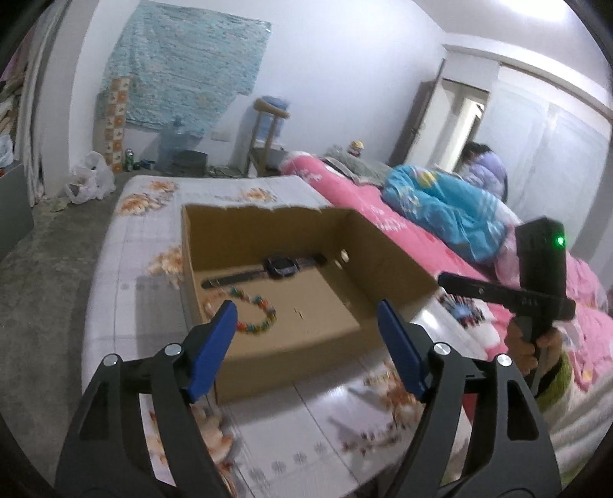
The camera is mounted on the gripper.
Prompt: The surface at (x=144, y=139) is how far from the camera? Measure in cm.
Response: Maybe 148.0 cm.

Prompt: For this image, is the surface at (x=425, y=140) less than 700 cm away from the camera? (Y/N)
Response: Y

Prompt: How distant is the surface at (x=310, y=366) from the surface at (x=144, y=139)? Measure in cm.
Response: Roughly 212.9 cm.

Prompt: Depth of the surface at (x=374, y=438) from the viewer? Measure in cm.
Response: The surface at (x=374, y=438) sits about 19.4 cm away.

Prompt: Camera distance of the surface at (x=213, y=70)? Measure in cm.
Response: 143.3 cm.

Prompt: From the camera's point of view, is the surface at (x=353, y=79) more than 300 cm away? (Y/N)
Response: N

